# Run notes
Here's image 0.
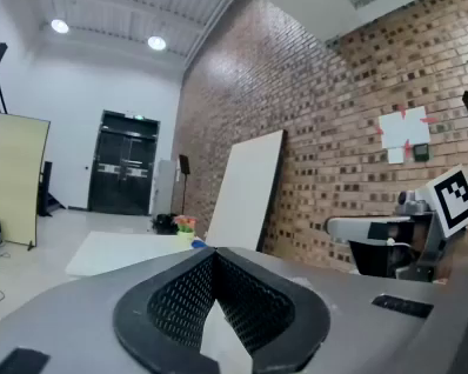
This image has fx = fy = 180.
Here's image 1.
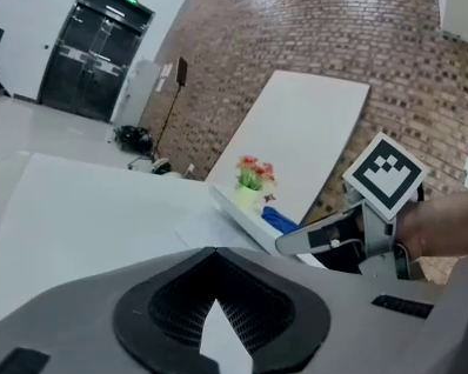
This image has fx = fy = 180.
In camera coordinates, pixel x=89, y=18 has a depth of 7.1 ft.
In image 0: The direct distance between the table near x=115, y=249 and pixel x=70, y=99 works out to 19.6 ft.
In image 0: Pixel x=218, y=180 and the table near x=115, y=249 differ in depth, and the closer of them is the table near x=115, y=249.
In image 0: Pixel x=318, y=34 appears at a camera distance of 3.8 ft.
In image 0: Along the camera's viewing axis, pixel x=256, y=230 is 5.1 ft out.
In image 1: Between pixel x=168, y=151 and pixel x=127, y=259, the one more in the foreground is pixel x=127, y=259.
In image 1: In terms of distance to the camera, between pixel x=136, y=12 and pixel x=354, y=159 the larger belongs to pixel x=136, y=12.
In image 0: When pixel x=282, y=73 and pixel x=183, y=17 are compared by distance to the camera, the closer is pixel x=282, y=73.
